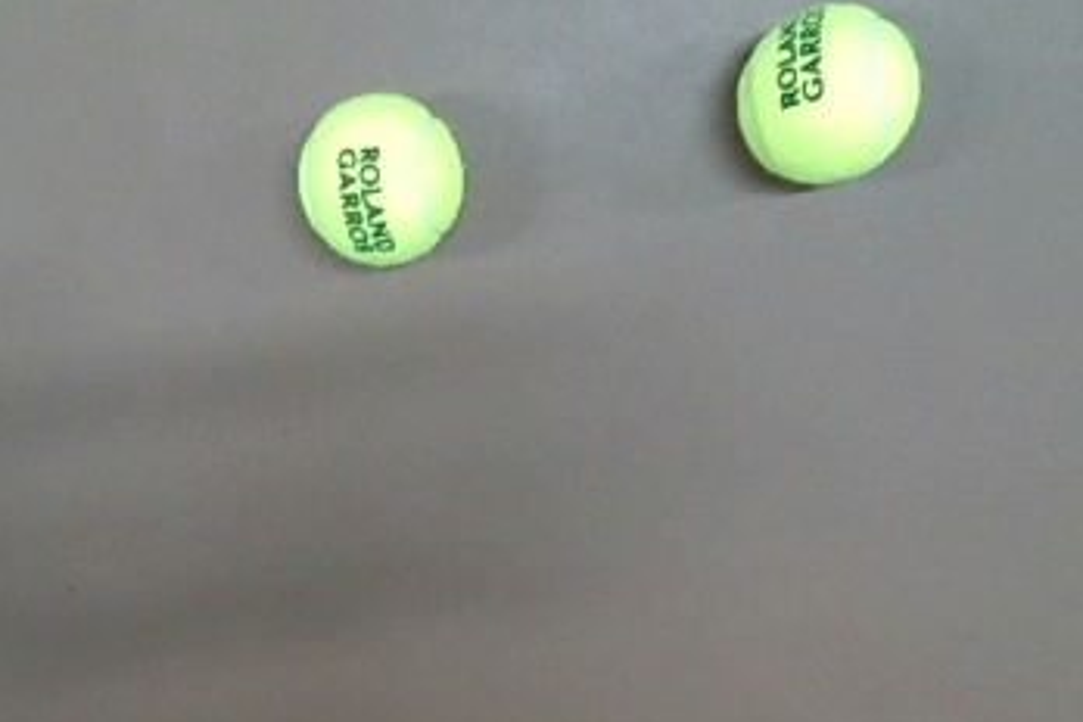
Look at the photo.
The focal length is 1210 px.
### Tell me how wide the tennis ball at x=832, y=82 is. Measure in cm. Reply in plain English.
Measured across, the tennis ball at x=832, y=82 comes to 6.7 cm.

